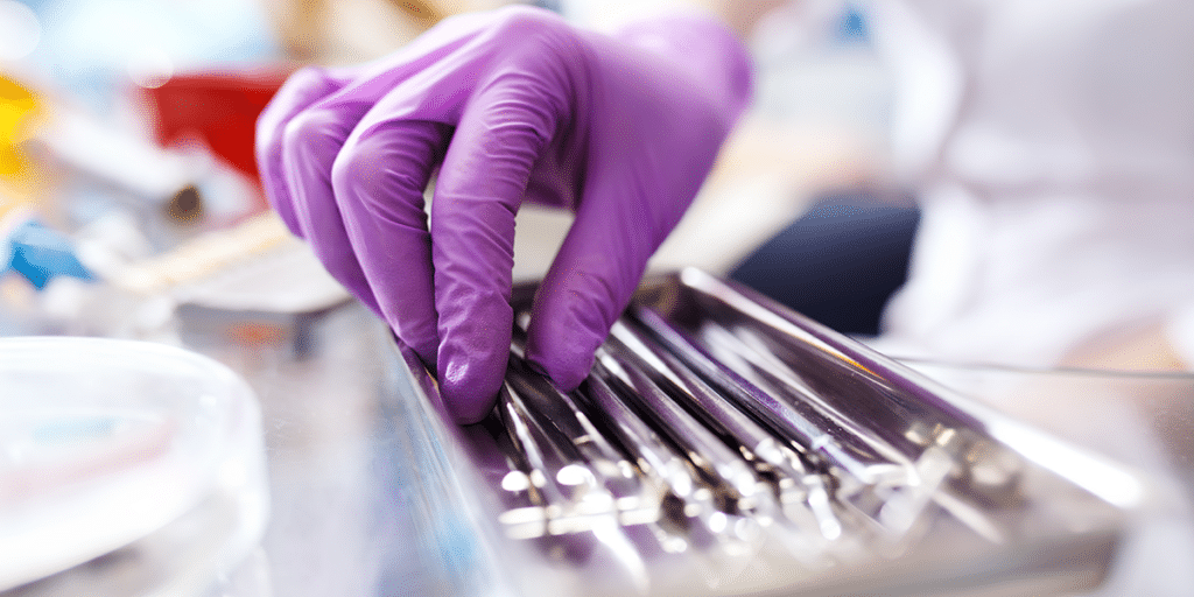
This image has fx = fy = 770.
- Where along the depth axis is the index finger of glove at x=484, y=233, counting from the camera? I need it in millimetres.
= 189
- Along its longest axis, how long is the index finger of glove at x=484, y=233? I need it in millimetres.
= 85
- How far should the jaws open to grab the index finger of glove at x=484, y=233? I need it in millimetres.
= 20
